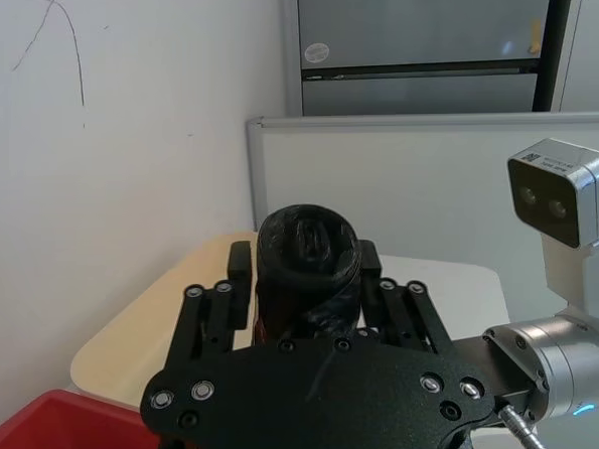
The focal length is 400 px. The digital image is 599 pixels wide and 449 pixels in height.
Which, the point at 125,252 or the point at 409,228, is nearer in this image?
the point at 125,252

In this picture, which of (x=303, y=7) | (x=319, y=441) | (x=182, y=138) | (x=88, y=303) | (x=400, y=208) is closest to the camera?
(x=319, y=441)

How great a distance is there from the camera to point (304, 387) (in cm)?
11.9

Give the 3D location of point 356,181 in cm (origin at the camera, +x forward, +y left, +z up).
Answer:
(87.0, -12.6, 9.4)

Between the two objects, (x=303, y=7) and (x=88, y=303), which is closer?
(x=88, y=303)

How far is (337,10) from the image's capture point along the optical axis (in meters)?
1.099

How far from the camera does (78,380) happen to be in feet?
1.365

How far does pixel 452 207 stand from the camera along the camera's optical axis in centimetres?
83.8

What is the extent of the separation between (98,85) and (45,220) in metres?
0.174

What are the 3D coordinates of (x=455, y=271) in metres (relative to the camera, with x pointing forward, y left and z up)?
(0.736, -0.290, -0.087)

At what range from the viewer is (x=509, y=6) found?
100.5 cm

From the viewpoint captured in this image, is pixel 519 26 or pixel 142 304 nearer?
pixel 142 304

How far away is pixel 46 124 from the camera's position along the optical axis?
41.4 centimetres

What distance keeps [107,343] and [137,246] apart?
0.156 meters

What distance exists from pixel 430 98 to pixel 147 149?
0.846 meters

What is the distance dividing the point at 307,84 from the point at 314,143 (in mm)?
398

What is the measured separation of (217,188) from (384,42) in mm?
665

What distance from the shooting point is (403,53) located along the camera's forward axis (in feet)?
3.605

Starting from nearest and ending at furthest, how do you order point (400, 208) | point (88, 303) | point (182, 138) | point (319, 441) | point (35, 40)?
point (319, 441) < point (35, 40) < point (88, 303) < point (182, 138) < point (400, 208)

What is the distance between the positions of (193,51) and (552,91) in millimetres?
916

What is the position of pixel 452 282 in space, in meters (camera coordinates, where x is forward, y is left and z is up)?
(0.706, -0.272, -0.103)

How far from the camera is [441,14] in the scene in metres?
1.045

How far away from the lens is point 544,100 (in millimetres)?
1057
